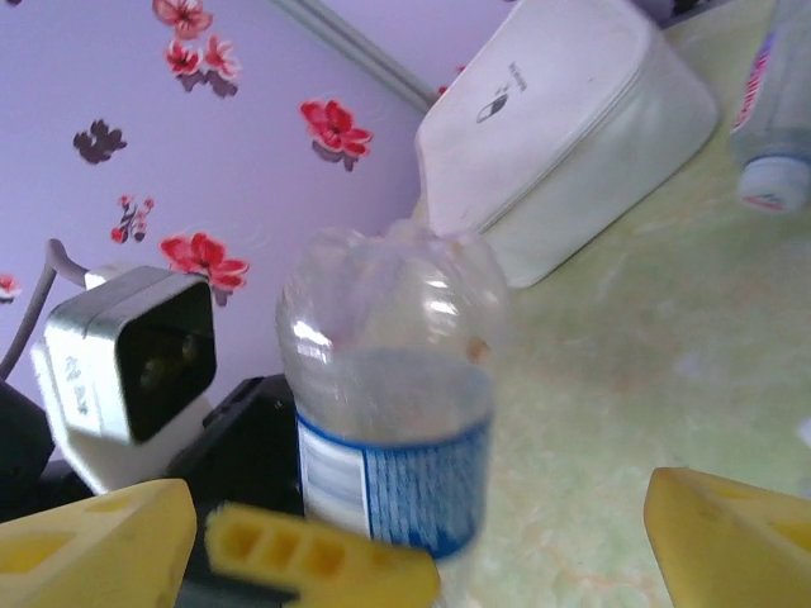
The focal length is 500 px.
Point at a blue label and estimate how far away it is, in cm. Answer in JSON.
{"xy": [418, 493], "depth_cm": 12.9}
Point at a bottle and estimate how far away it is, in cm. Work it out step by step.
Position in the image: (393, 322)
Edges: (294, 395), (490, 422)
Apparent size = √((490 - 294)² + (422 - 395)²) = 198 px
Real size ≈ 5.3 cm
Depth = focal length × real size / apparent size = 500 × 5.3 / 198 = 13.4 cm
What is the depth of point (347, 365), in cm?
12.3
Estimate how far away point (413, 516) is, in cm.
13.0
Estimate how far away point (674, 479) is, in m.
0.083
